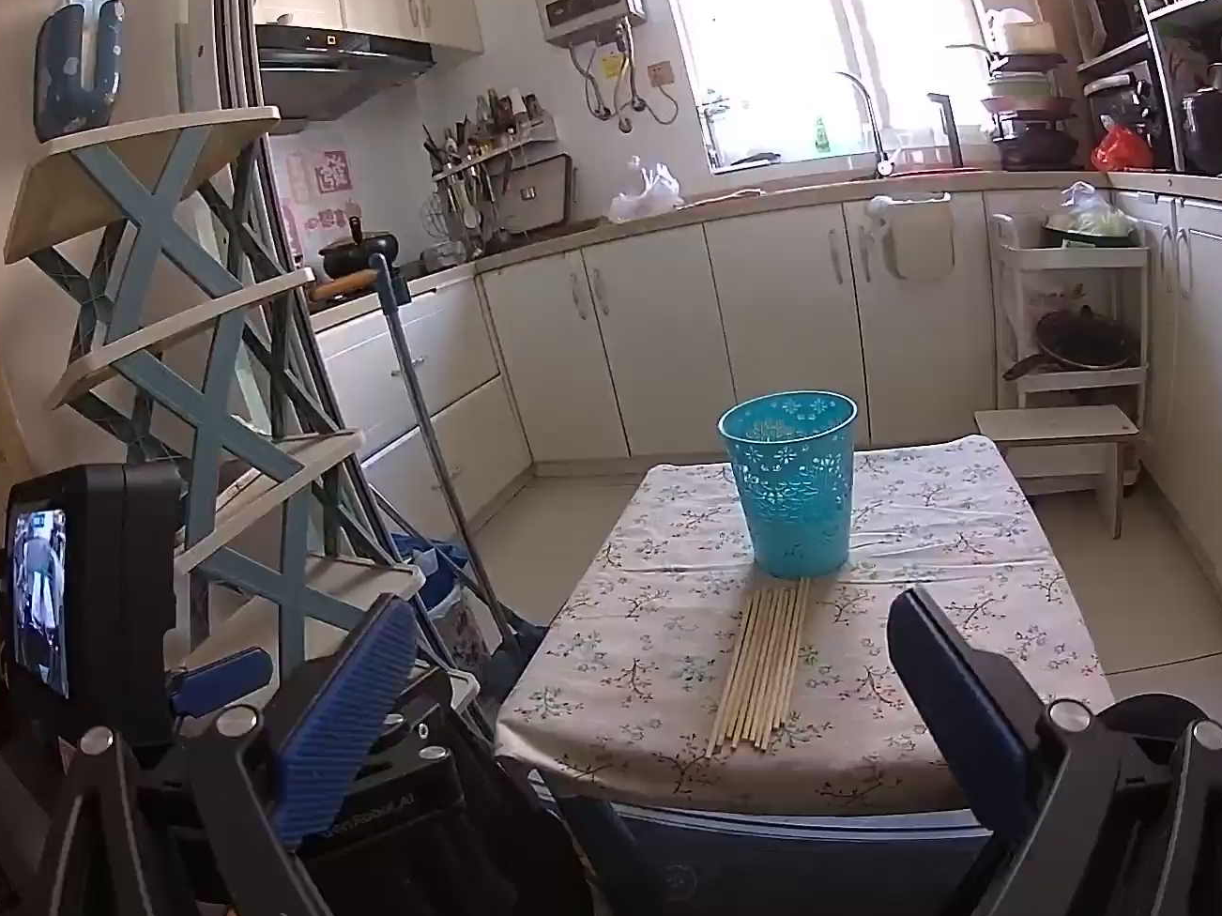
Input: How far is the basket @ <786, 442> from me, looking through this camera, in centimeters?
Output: I'd say 49.9 cm.
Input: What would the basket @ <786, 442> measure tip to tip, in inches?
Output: I'd guess 7.8 in.
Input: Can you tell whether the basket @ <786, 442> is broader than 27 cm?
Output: no
